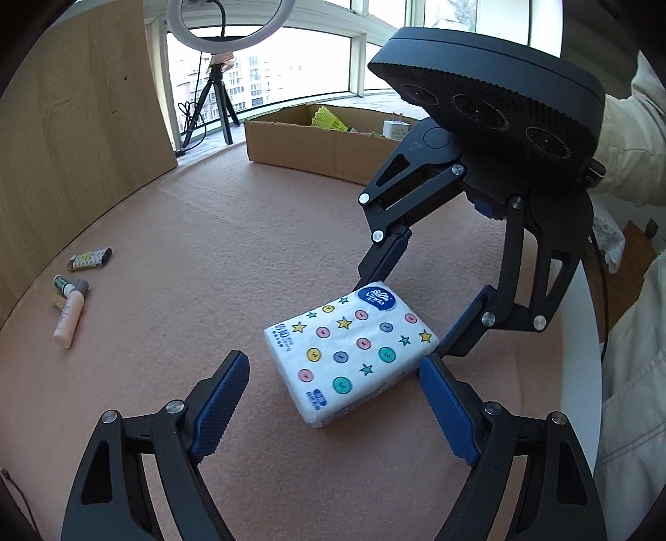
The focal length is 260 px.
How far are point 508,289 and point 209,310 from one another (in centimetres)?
18.4

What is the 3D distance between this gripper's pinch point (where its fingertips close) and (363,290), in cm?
3.8

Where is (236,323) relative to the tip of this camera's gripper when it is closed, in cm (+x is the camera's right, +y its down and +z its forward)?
(-6.4, -0.8, 2.9)

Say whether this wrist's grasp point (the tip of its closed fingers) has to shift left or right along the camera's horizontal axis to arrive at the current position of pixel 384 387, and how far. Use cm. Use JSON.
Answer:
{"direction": "right", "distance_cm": 2.4}

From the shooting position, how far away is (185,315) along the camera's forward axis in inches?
6.35

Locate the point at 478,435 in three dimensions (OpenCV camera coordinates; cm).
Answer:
(4.5, 4.7, 5.9)

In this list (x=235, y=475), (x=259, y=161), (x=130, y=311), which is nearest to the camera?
(x=235, y=475)

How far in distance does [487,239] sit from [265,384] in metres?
0.242

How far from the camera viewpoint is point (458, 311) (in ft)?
0.554

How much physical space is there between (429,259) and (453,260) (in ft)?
0.076

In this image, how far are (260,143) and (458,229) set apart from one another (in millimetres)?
278

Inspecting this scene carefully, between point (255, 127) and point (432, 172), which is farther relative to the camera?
point (255, 127)

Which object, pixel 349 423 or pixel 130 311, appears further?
pixel 130 311

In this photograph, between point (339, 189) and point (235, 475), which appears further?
point (339, 189)

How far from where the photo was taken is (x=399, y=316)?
0.133m

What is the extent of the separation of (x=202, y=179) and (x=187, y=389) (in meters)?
0.298

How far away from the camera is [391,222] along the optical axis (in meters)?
0.146

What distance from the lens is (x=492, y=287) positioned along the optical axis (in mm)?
116

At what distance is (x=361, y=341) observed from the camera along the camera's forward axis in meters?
0.122

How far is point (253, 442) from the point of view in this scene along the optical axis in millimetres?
110

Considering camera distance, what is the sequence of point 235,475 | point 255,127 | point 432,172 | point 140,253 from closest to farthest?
point 235,475 < point 432,172 < point 140,253 < point 255,127

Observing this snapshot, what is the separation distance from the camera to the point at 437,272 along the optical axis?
0.637ft

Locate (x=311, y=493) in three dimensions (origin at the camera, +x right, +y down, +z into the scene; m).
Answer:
(-0.011, 0.103, 0.093)

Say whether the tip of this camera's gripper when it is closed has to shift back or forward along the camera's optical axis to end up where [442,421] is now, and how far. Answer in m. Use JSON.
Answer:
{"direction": "back", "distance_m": 0.047}

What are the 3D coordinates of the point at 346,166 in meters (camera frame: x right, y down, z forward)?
(0.014, -0.136, 0.277)

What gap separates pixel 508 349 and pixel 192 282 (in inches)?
9.60

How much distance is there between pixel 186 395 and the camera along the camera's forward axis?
123 millimetres
